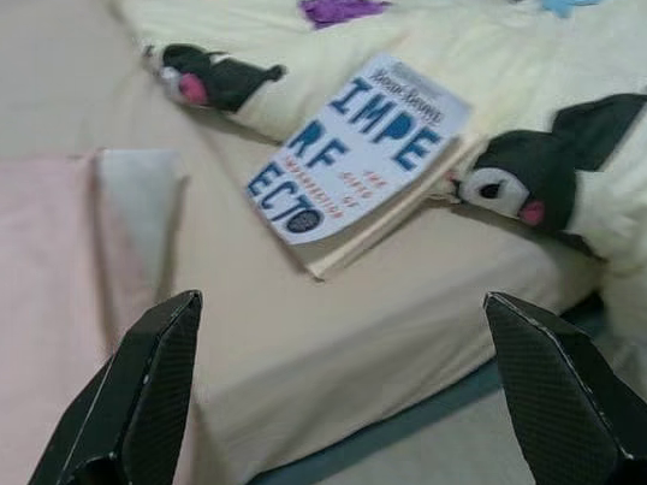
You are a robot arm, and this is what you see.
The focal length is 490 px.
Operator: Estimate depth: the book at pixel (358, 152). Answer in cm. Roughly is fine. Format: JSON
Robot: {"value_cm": 48}
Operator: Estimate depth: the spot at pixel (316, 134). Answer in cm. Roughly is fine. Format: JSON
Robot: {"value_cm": 52}
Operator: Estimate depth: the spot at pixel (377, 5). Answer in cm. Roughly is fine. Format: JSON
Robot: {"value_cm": 63}
